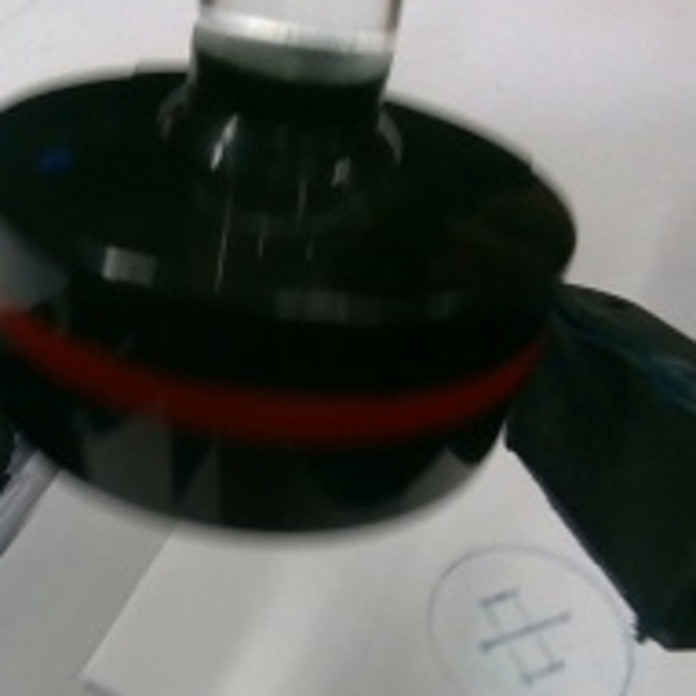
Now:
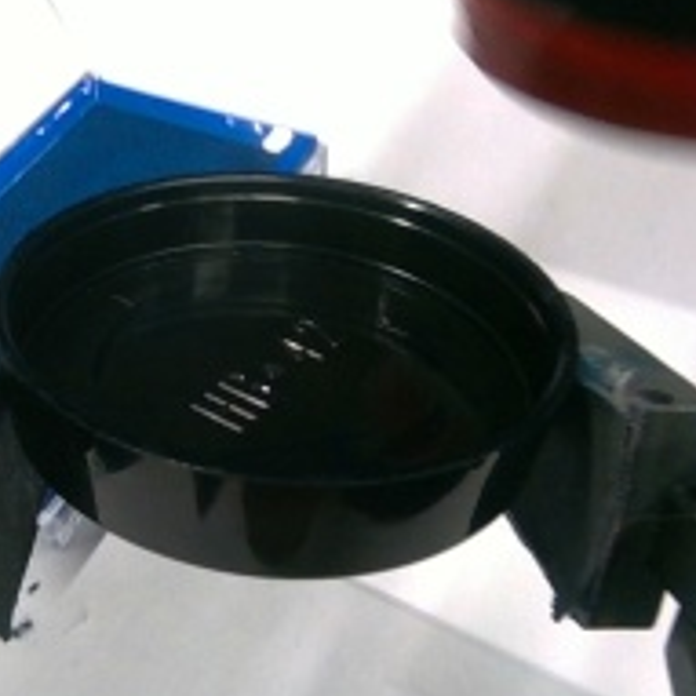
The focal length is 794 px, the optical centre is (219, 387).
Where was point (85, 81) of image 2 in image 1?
out of view
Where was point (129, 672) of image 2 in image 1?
out of view
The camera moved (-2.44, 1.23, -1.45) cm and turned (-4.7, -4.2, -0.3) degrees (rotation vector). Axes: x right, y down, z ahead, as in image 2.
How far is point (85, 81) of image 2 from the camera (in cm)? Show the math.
In image 1: out of view, so can't triangulate
Estimated depth ≈ 25.4 cm
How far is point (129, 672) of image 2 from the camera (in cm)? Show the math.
In image 1: out of view, so can't triangulate
Estimated depth ≈ 15.9 cm
